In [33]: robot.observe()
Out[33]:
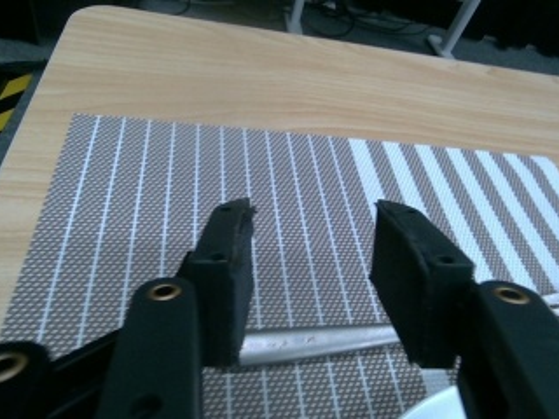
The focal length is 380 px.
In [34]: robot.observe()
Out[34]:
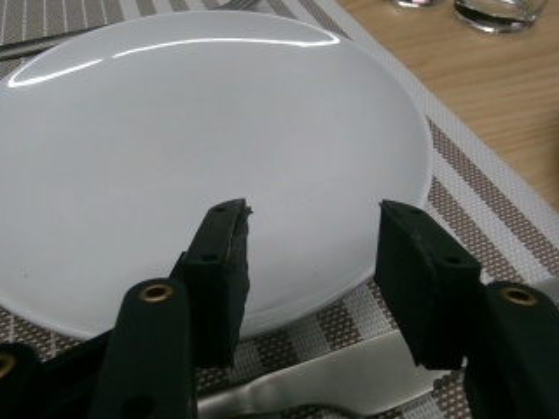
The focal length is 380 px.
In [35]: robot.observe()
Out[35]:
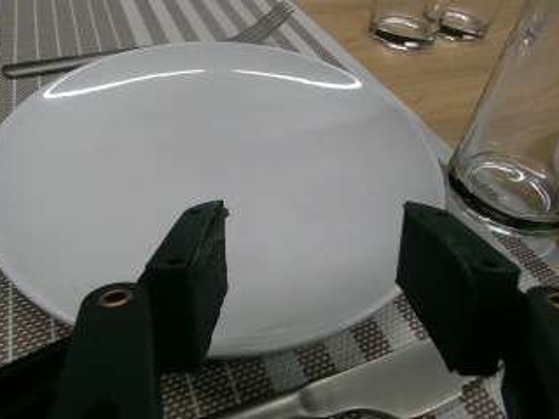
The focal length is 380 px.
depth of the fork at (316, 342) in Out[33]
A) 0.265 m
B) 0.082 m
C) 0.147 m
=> C
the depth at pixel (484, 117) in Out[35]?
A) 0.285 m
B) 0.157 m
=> B
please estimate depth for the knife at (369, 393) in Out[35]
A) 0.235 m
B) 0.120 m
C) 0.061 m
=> B
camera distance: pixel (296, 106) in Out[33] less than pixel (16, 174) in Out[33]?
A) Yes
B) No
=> B
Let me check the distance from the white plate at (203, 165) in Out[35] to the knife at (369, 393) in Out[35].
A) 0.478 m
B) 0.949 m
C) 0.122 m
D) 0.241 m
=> C
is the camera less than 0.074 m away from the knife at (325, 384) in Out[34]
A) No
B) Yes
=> A
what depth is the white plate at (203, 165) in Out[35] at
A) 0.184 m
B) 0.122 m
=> A
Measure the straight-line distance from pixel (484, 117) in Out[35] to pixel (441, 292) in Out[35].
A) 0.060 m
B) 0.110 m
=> B
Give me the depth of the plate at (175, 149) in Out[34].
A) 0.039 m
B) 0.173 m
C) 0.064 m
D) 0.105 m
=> B
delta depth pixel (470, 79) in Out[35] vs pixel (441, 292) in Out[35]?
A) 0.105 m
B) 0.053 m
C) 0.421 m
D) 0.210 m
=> D
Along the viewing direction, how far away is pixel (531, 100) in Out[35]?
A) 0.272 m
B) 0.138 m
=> B
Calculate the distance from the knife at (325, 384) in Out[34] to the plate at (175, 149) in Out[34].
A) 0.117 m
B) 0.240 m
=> A
